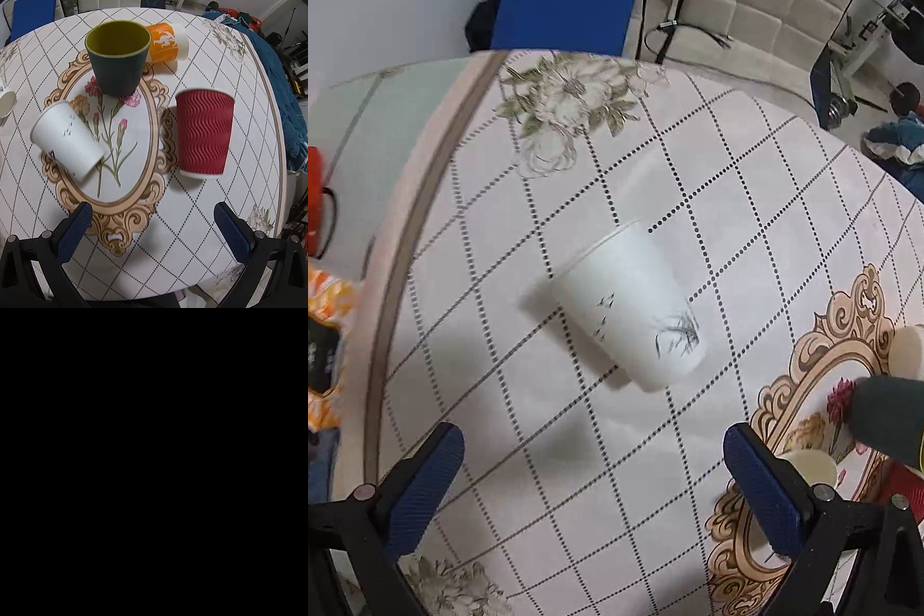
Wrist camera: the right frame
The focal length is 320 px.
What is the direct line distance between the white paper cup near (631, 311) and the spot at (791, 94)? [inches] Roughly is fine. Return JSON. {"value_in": 33}
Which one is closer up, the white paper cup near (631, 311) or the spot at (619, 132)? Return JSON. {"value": "white paper cup near (631, 311)"}
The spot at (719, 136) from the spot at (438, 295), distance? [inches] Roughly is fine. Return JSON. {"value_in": 10}
